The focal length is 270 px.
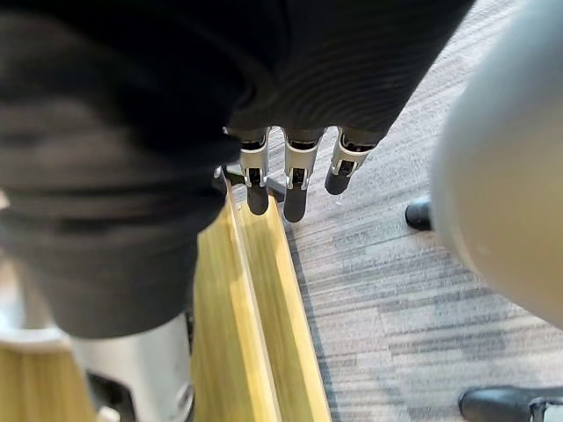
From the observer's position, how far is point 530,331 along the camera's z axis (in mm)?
431

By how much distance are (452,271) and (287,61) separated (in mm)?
559

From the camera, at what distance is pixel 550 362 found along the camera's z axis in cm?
41.5

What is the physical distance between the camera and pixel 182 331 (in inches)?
2.63

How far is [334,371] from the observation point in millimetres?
571

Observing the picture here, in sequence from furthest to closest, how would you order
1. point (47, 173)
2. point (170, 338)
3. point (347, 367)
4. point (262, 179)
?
1. point (347, 367)
2. point (262, 179)
3. point (170, 338)
4. point (47, 173)

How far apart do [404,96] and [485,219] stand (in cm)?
12.1

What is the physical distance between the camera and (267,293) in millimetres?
540

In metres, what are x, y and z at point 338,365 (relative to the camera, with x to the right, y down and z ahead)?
(0.137, 0.307, 0.569)

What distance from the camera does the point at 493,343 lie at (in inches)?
17.88

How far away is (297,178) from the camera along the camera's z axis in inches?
5.85

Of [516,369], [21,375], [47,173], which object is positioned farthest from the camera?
[516,369]

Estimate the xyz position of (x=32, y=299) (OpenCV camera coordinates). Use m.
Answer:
(-0.214, 0.068, 0.232)

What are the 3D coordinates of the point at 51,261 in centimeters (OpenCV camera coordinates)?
(-4.0, 0.7, 4.7)

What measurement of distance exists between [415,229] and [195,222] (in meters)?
0.552

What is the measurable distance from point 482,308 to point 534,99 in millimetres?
478

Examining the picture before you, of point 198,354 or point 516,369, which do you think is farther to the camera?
point 516,369

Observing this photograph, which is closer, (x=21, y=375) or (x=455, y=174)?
(x=455, y=174)

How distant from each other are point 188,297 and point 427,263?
21.49 inches

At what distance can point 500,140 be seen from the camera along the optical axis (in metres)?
0.129

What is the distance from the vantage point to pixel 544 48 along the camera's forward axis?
0.107 metres

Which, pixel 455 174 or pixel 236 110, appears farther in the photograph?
pixel 455 174

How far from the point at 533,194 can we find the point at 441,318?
1.495 feet
